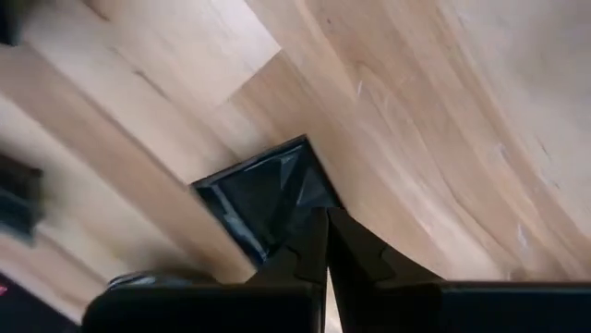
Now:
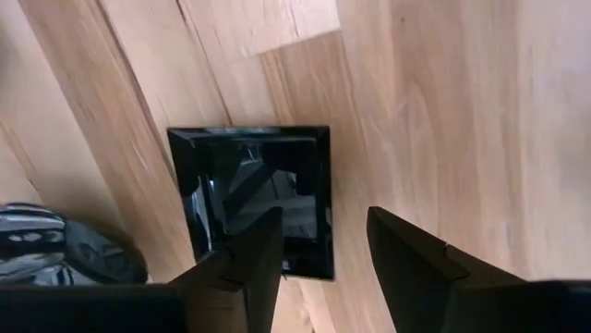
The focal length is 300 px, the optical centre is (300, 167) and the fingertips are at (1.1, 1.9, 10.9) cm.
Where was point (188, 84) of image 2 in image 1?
[193, 144]
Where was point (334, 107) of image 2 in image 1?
[307, 113]
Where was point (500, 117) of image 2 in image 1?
[448, 62]
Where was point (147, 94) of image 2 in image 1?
[168, 163]
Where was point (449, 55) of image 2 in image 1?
[380, 31]
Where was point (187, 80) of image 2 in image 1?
[191, 140]
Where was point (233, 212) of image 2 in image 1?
[276, 225]
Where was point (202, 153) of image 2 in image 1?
[225, 190]
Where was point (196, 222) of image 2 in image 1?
[246, 244]
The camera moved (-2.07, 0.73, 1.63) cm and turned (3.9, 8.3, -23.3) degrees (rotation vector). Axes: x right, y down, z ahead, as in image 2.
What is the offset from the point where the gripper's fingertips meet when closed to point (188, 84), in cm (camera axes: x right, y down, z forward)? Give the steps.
Match in image 1: (193, 144)
Lens distortion: small
With the camera's turn undone = (193, 144) rotated by (-3.9, -8.3, 23.3) degrees = (158, 112)
Parallax in x = 158 − 188 = -30 px
Pixels from centre = 158 − 300 = -142 px
Depth = (focal length × move right − pixels from centre × move ahead) ÷ parallax = (300 × (-2.07) − (-142) × 1.63) ÷ (-30) = (-621 − (-231.46)) ÷ (-30) = -389.54 ÷ (-30) = 13.0 cm
Right of the camera = (x − centre x) × depth ÷ focal length = (188 − 300) × 13.0 ÷ 300 = -4.9 cm
Down from the camera = (y − centre y) × depth ÷ focal length = (84 − 167) × 13.0 ÷ 300 = -3.6 cm
From the fingertips = (right, down, depth) − fingertips = (-4.9, -3.6, 13.0) − (1.1, 1.9, 10.9) = (-6.0, -5.5, 2.1) cm
Would closing now pinch that exact spot? no
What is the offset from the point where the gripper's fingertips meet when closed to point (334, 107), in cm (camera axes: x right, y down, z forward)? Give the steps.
Match in image 1: (307, 113)
Lens distortion: small
With the camera's turn undone = (307, 113) rotated by (-3.9, -8.3, 23.3) degrees = (281, 132)
Parallax in x = 281 − 334 = -53 px
Pixels from centre = 281 − 300 = -19 px
Depth = (focal length × move right − pixels from centre × move ahead) ÷ parallax = (300 × (-2.07) − (-19) × 1.63) ÷ (-53) = (-621 − (-30.97)) ÷ (-53) = -590.03 ÷ (-53) = 11.1 cm
Right of the camera = (x − centre x) × depth ÷ focal length = (334 − 300) × 11.1 ÷ 300 = 1.3 cm
Down from the camera = (y − centre y) × depth ÷ focal length = (107 − 167) × 11.1 ÷ 300 = -2.2 cm
From the fingertips = (right, down, depth) − fingertips = (1.3, -2.2, 11.1) − (1.1, 1.9, 10.9) = (0.2, -4.1, 0.2) cm
Would closing now pinch that exact spot? no
